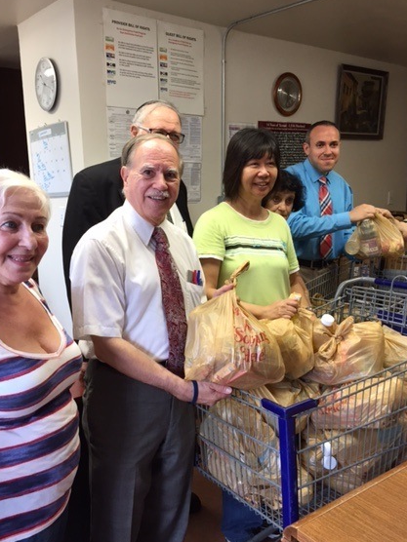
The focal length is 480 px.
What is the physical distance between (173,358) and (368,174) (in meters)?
4.17

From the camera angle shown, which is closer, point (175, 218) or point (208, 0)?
point (175, 218)

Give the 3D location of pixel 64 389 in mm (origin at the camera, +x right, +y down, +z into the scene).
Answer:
(-315, 269, 1091)

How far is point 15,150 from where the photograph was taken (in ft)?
15.4

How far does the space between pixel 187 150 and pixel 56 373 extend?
264cm

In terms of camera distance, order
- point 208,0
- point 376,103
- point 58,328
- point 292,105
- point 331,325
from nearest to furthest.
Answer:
point 58,328, point 331,325, point 208,0, point 292,105, point 376,103

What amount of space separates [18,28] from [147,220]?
111 inches

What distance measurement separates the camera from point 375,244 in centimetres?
215

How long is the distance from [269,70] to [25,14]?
1805 mm

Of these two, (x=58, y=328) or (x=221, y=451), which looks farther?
(x=221, y=451)

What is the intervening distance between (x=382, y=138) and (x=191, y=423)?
437 cm

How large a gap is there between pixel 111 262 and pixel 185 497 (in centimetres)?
80

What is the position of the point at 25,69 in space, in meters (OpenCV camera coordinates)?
(-1.23, -1.39, 3.35)

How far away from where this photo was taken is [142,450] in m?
1.34

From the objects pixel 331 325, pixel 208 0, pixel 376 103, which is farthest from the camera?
pixel 376 103

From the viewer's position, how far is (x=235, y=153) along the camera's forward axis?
181 cm

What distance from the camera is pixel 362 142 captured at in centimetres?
474

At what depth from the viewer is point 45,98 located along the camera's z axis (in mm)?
3169

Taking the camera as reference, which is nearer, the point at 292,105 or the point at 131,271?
the point at 131,271

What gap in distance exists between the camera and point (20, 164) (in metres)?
4.73

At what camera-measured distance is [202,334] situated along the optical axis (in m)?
1.19

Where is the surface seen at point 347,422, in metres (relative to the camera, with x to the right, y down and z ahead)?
(0.37, 0.39, 1.22)

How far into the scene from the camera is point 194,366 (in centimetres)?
119
